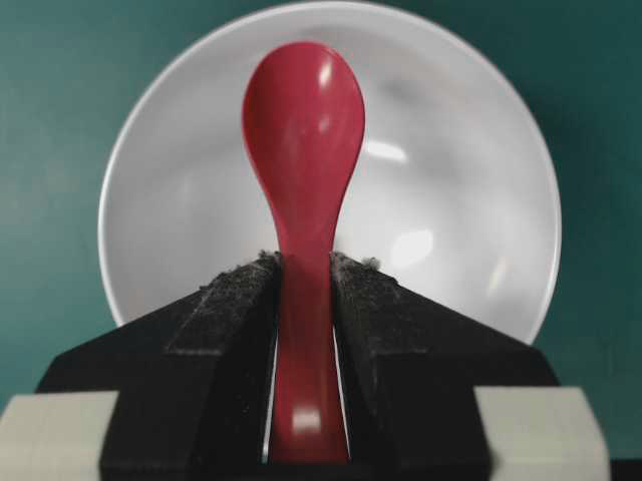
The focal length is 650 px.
Along the camera's viewing axis, point 559,320 is 28 centimetres out.
The range from the camera to point 279,178 is 17 centimetres.
Point 573,99 lies at roughly 28 centimetres from the camera.
The distance from the camera to point 483,263 comes out to 25 centimetres.
The distance between the lens and point 310,419 is 15 centimetres.
Point 35,144 sits 31 centimetres from the camera.
In camera coordinates, point 62,273 has a depth of 31 centimetres.
